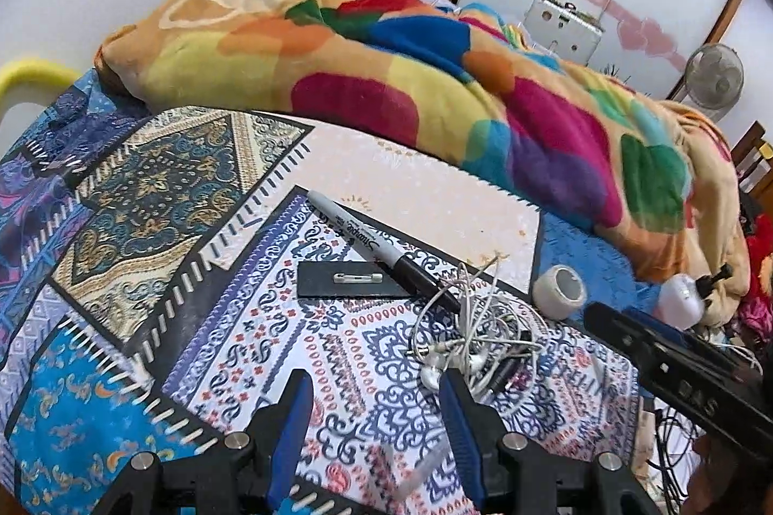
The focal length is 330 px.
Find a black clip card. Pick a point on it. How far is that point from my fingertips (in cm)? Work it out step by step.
Where the fingertips would meet: pixel (376, 381), depth ~ 13.1 cm
Black clip card: pixel (320, 279), depth ~ 20.5 cm
Ahead = object depth - fingertip depth = 20.5 - 13.1 = 7.4 cm
Right of the fingertips ~ -3.5 cm
Down from the fingertips ~ -4.5 cm
Total distance = sqrt(ahead**2 + right**2 + down**2) = sqrt(7.4**2 + (-3.5)**2 + (-4.5)**2) = 9.3 cm
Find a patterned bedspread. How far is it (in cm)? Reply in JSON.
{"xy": [122, 308], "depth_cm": 17.2}
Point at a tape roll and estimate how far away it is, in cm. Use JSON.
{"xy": [557, 291], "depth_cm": 20.8}
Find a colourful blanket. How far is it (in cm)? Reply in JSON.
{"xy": [284, 35], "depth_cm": 29.2}
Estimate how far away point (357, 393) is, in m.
0.18
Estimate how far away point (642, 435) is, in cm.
20.5
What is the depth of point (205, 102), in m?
0.30
